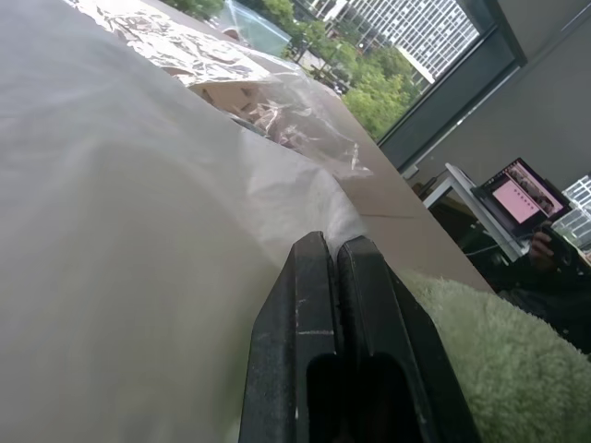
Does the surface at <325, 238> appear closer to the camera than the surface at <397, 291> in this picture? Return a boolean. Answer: False
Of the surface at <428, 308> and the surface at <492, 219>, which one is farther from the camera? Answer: The surface at <492, 219>
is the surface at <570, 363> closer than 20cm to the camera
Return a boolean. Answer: True
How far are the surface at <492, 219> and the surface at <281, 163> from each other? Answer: Approx. 109.8cm
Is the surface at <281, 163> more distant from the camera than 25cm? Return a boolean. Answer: False
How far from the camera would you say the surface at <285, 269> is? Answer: Approx. 8.0cm
